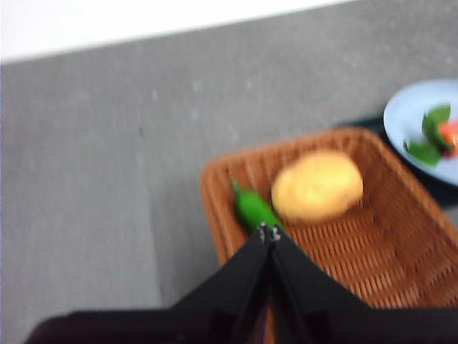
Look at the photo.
Q: Planning a pinch grasp: is the yellow-brown potato at (315, 189) narrower than the 120mm finger gap?
Options: Yes | No
A: Yes
